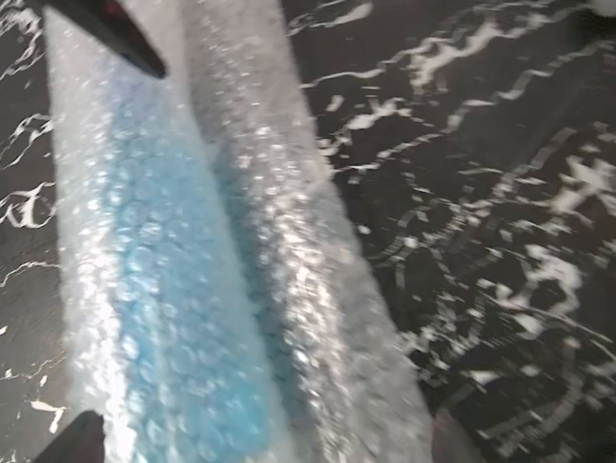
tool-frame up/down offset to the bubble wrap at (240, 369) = Down: 4.3 centimeters
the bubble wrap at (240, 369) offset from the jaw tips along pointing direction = 5.6 centimeters
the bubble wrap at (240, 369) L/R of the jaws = Left
